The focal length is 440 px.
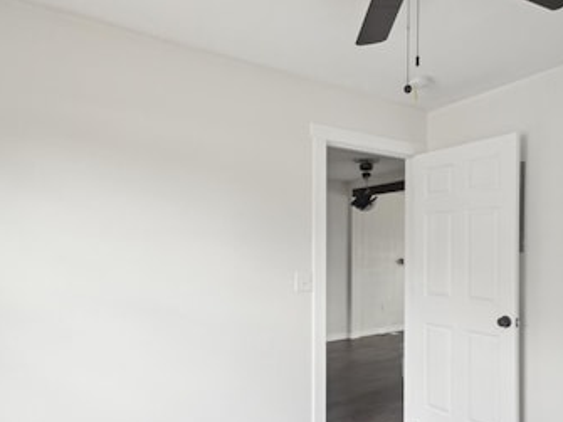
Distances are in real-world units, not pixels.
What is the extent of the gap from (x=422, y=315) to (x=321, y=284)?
85 centimetres

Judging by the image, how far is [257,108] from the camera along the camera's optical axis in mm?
2597

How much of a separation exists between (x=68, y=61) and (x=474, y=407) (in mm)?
2880

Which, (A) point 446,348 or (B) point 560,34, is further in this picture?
(A) point 446,348

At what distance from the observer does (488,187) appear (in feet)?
8.41

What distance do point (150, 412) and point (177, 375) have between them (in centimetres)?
21

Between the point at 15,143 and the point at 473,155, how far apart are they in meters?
2.40

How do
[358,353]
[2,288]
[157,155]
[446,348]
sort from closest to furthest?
[2,288] → [157,155] → [446,348] → [358,353]

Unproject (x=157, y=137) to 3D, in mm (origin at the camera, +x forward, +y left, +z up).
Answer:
(2318, 587, 343)

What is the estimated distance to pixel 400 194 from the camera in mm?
6730

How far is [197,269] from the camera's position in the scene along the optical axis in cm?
234

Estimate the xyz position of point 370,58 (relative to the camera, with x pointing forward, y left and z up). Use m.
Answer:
(2.43, -0.50, 0.81)

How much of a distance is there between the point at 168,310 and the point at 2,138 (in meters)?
1.00

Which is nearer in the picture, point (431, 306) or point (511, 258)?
point (511, 258)

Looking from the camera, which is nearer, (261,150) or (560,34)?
(560,34)

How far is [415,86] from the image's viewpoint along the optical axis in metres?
2.71

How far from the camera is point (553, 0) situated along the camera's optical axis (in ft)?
4.24

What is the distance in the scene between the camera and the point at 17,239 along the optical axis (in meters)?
2.00

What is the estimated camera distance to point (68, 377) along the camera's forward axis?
6.62 feet

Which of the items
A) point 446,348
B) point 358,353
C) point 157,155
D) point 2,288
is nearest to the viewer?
point 2,288

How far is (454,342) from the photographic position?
2.70 m

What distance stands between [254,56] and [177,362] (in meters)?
1.66

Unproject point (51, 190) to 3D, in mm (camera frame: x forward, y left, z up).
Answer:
(2079, 975, 66)
